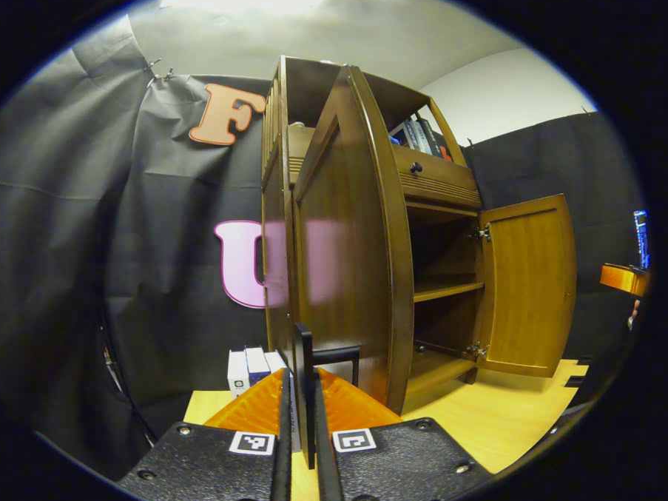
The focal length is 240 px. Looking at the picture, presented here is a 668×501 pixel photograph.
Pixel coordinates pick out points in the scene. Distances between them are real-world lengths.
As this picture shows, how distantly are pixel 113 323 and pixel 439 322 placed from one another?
0.963m

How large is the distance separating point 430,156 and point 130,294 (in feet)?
2.652

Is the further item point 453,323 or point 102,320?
point 453,323

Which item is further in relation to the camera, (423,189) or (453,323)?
(453,323)

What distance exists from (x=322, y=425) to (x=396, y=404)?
79mm

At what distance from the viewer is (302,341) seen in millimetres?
118

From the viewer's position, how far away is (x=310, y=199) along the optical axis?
0.292 metres

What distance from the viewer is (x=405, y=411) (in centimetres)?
48.3

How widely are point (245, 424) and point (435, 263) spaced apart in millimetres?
812

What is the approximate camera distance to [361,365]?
14.6cm

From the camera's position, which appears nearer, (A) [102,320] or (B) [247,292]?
(A) [102,320]

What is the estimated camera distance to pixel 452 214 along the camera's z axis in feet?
1.874

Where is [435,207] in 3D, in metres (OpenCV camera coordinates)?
(0.235, -0.111, 0.502)

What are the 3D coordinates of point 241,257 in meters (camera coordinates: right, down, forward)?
(-0.263, 0.023, 0.639)

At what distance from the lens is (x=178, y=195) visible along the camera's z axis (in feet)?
1.728

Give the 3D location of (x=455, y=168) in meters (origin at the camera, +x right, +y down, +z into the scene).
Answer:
(0.340, -0.253, 0.554)

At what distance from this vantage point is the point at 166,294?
1.575 feet

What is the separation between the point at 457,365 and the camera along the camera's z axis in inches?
22.63

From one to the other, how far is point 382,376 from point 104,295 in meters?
0.556

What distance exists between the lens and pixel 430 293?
49.3cm

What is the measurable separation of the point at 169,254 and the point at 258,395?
1.847ft
